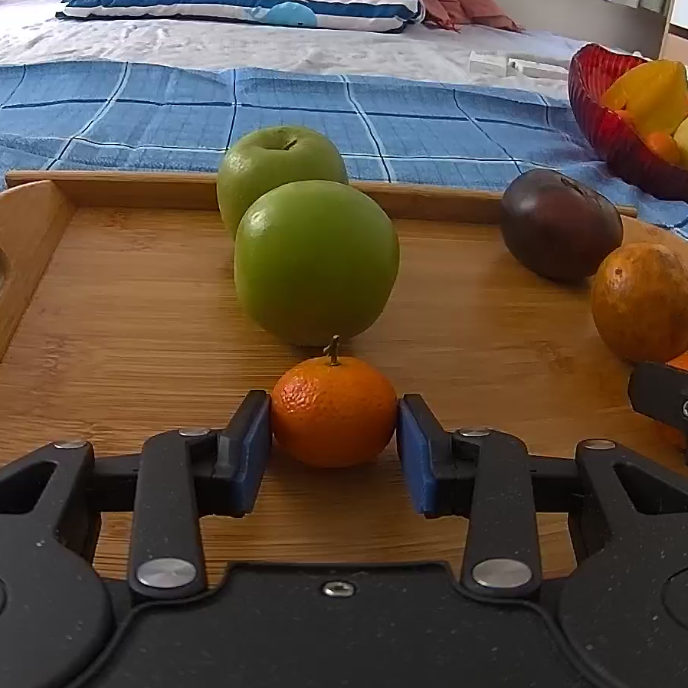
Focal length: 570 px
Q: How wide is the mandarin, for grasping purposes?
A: That'd be about 34 mm.
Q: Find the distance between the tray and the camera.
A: It's about 212 mm away.
